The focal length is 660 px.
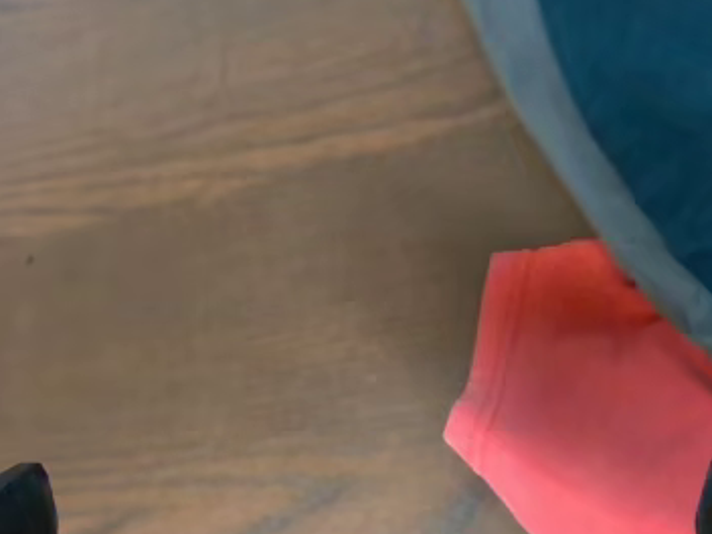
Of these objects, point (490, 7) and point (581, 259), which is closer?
point (581, 259)

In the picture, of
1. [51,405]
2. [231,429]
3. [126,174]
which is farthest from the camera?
[126,174]

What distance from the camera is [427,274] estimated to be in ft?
1.107

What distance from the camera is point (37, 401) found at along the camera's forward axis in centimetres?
36.5

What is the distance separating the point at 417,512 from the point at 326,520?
0.138 ft

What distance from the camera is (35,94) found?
47.4 centimetres

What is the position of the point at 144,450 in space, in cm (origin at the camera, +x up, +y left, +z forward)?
(-9.4, 10.8, 33.6)

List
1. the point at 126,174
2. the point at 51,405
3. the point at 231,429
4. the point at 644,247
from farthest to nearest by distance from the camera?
the point at 126,174 → the point at 51,405 → the point at 231,429 → the point at 644,247

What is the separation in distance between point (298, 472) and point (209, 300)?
0.357 ft

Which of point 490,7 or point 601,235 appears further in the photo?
point 490,7

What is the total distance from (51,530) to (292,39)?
383 millimetres

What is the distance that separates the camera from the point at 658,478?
25.0 cm

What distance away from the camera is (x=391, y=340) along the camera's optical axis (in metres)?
0.327

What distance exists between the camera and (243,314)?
35.4 cm

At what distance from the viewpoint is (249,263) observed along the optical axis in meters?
0.367

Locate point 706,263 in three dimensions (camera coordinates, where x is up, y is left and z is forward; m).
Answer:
(0.001, -0.150, 0.275)

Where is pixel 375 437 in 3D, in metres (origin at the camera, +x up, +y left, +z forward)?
(-0.081, -0.009, 0.309)

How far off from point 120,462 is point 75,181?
0.621 ft

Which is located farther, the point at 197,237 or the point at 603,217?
the point at 197,237

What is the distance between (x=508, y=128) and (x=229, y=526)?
252mm

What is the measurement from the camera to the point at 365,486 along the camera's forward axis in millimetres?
301

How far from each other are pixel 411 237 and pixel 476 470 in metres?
0.127

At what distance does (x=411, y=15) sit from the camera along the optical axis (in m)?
0.415
